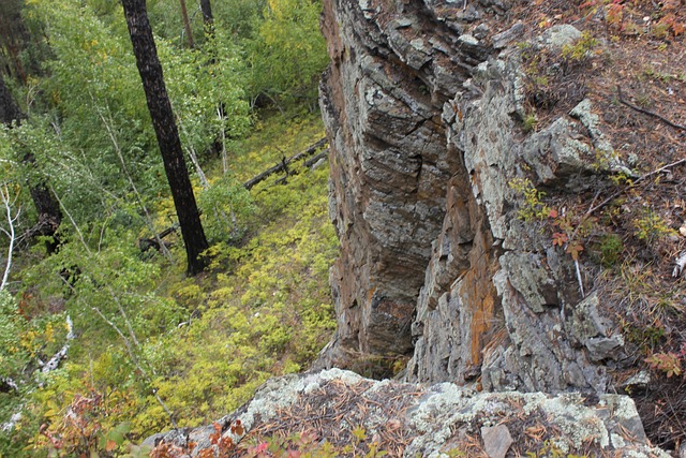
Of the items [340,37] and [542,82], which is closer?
[542,82]

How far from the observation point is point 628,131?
330 cm

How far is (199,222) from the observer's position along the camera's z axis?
11.3 metres

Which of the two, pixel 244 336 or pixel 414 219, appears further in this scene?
pixel 244 336

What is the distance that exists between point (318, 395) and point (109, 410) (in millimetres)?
3311

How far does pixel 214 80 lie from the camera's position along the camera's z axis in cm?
1205

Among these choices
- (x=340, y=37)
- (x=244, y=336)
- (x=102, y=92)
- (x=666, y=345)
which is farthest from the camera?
(x=102, y=92)

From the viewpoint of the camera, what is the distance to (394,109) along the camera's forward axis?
5.50 m

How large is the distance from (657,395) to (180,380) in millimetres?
7187

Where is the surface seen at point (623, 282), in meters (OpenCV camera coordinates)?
(1.62, 0.31, 2.80)

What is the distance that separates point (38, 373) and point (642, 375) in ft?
21.9

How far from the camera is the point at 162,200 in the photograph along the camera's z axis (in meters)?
13.0

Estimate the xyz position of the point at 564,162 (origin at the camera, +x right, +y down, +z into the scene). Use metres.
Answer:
(1.45, -0.44, 3.19)

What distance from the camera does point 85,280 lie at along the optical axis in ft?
23.8

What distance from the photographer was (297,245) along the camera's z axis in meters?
11.1

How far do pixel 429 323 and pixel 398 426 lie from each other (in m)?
2.51

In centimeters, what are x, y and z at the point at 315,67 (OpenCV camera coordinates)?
(-93, -550, 1653)

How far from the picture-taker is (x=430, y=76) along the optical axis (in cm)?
516

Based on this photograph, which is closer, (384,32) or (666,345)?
(666,345)

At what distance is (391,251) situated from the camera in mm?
6383

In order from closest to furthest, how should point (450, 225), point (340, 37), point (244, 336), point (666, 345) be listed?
point (666, 345), point (450, 225), point (340, 37), point (244, 336)

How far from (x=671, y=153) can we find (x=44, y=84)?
20.0 metres

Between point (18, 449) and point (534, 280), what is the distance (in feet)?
20.1
